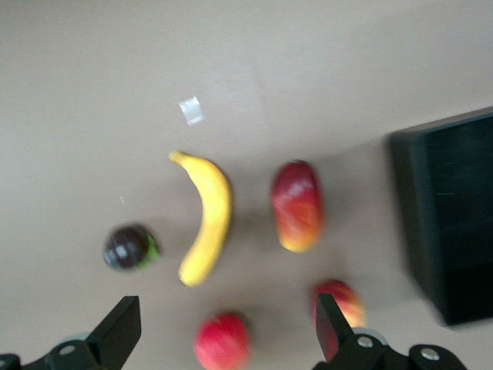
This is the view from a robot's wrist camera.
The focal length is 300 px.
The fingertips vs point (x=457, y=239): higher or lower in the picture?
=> Lower
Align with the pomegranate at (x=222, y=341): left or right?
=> Left
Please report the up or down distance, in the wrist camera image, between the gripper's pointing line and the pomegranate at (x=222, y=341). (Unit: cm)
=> Down: 17.0 centimeters
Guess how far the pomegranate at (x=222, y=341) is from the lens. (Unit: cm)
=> 41.0 centimeters
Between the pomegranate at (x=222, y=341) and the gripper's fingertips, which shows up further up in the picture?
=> The gripper's fingertips
